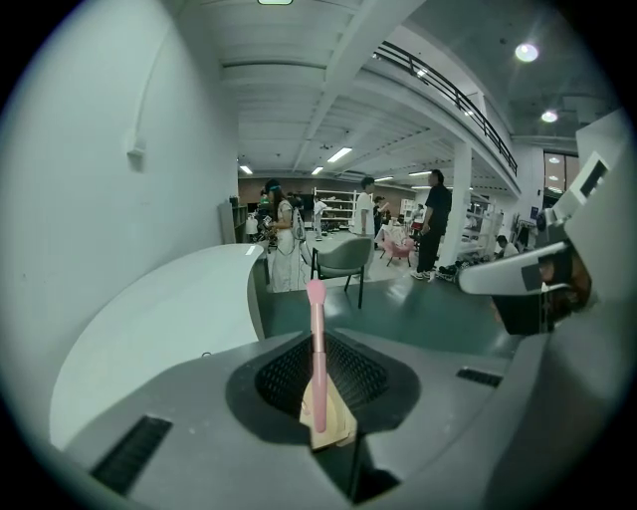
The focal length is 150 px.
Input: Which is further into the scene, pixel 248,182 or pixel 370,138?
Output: pixel 248,182
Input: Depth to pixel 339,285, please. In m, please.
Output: approximately 2.06 metres
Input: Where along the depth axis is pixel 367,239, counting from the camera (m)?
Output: approximately 1.10 metres
